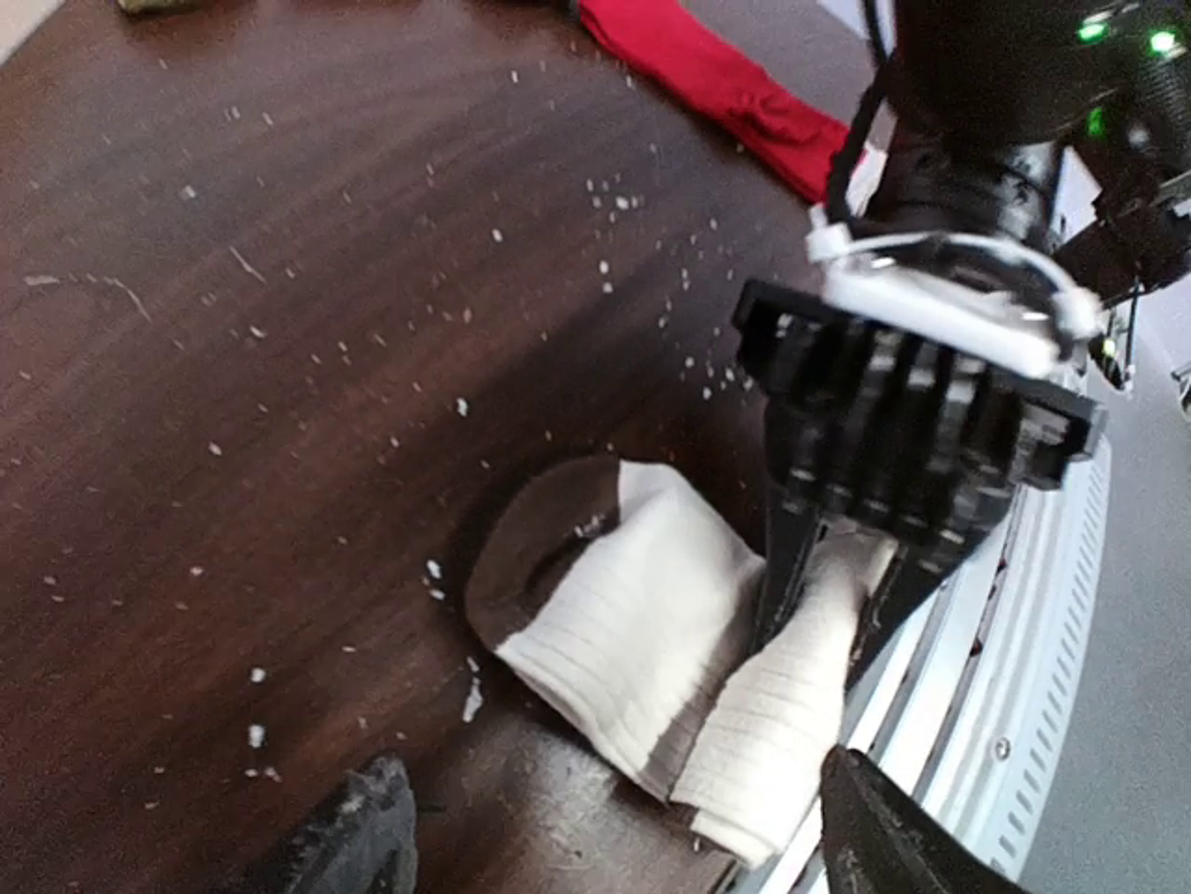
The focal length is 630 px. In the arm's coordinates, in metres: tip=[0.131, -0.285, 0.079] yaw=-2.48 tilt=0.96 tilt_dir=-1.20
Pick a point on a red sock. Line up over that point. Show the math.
Red sock: pixel (655, 36)
Going straight down, the gripper lands at: (522, 772)
Offset right in the picture ≈ 0.041 m
Offset up in the picture ≈ 0.359 m
Picture right, in the arm's axes = (cos(yaw), sin(yaw)) = (cos(-2.48), sin(-2.48)) = (-0.789, -0.614)
Picture up, in the arm's axes = (-sin(yaw), cos(yaw)) = (0.614, -0.789)
Move = offset right × picture right + offset up × picture up = 0.041 × (-0.789, -0.614) + 0.359 × (0.614, -0.789) = (0.188, -0.308) m
Goal = tip + move = (0.131, -0.285) + (0.188, -0.308) = (0.319, -0.593) m
Length of the move = √(0.188² + (-0.308)²) = 0.361 m
Lined up before moving (within 0.02 m)? 0.361 ≥ 0.02, so no
